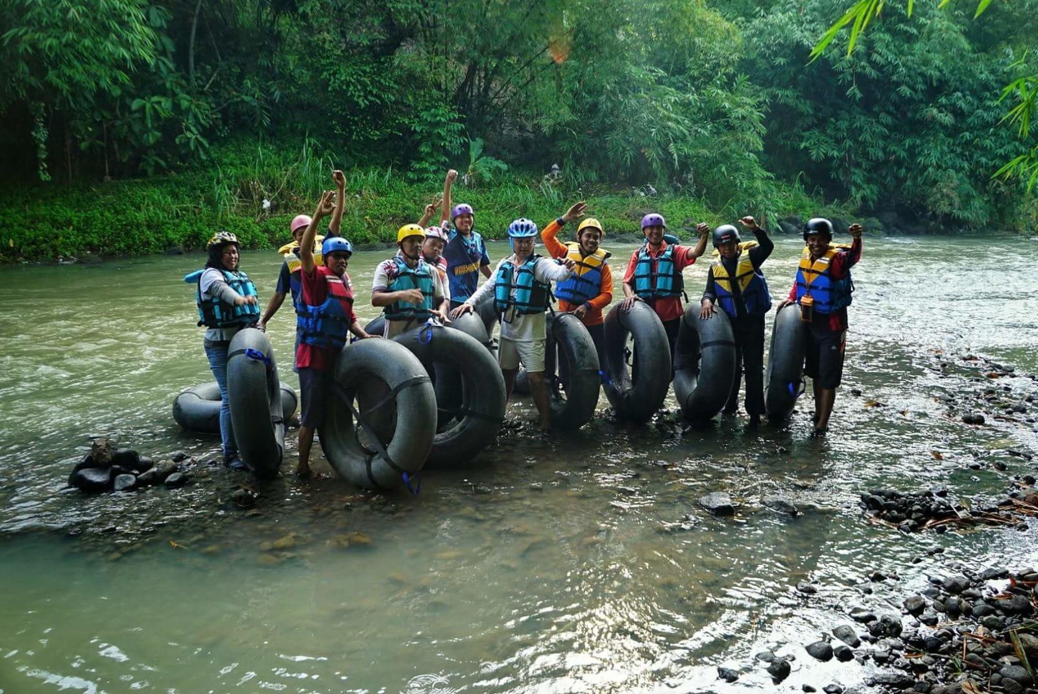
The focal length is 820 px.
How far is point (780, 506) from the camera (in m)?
5.137
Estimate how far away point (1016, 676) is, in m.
3.318
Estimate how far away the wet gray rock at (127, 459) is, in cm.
571.5
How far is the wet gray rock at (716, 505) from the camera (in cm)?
514.1
